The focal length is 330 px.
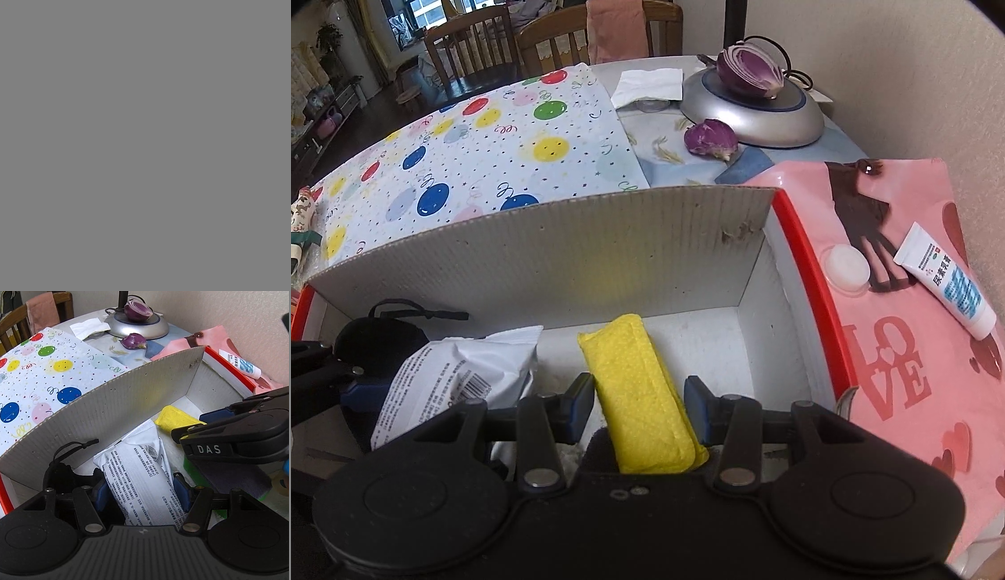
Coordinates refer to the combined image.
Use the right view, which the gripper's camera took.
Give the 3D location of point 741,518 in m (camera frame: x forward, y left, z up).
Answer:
(0.049, -0.018, -0.039)

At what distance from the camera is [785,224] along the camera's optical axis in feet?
0.39

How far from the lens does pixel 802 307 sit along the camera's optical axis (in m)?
0.11

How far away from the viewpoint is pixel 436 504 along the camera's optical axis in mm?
44

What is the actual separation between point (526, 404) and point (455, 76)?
1.79 m

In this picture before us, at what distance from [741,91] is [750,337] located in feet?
0.81

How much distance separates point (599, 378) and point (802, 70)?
52.4cm

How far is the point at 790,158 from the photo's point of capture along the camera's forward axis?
0.28 metres

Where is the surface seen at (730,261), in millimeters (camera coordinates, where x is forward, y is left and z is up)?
(164, -45, 21)

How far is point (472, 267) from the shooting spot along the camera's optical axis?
0.15 meters

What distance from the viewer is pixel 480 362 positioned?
0.14 meters

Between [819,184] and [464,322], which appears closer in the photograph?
[464,322]

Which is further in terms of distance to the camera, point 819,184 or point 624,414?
point 819,184

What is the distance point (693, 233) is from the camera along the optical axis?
0.14m

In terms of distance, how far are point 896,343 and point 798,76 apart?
0.41m

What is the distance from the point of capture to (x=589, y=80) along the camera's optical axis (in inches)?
14.41

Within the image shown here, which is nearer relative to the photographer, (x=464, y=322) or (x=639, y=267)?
(x=639, y=267)
